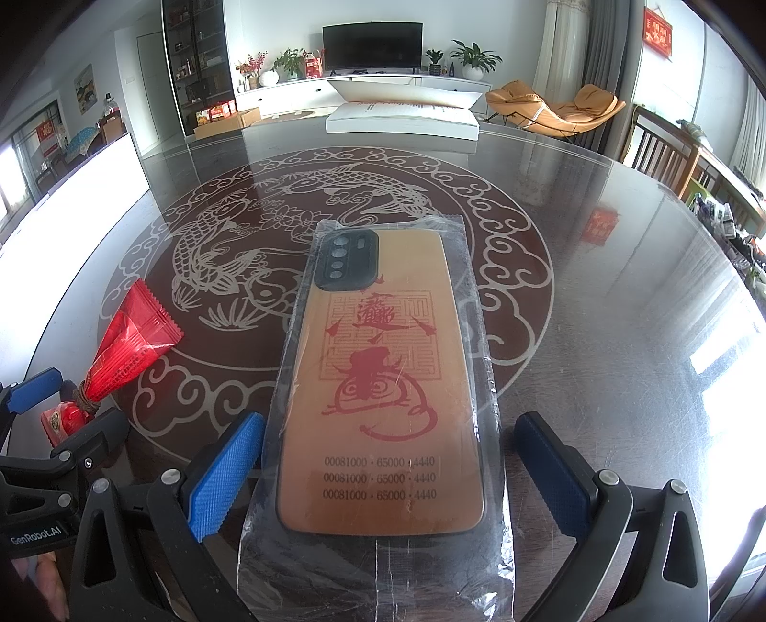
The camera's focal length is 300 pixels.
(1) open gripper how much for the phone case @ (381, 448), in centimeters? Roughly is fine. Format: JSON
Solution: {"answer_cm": 6}
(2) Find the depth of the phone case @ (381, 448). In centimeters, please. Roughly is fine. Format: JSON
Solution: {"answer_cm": 8}
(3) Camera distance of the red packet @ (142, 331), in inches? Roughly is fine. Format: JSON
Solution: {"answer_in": 4}
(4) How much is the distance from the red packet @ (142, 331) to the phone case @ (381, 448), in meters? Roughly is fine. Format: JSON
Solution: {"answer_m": 0.13}
